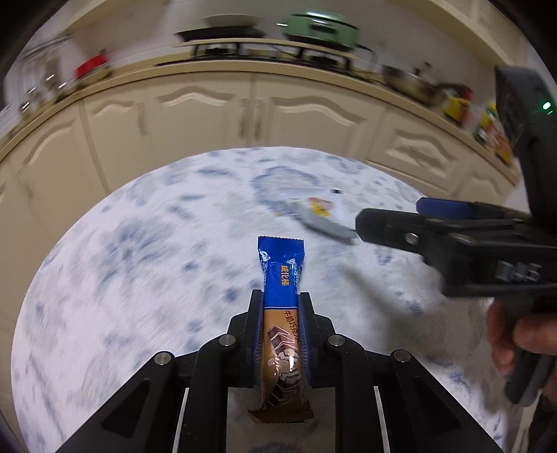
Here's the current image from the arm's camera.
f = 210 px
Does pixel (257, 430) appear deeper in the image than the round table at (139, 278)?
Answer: nope
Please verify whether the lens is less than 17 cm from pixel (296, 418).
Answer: yep
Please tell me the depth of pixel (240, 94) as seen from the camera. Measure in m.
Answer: 0.561 m.
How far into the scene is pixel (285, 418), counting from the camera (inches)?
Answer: That's 3.0 in.
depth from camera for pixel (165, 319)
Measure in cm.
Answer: Somewhere near 14.2 cm.
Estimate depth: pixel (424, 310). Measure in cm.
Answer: Pixel (424, 310) sits about 17.3 cm away.
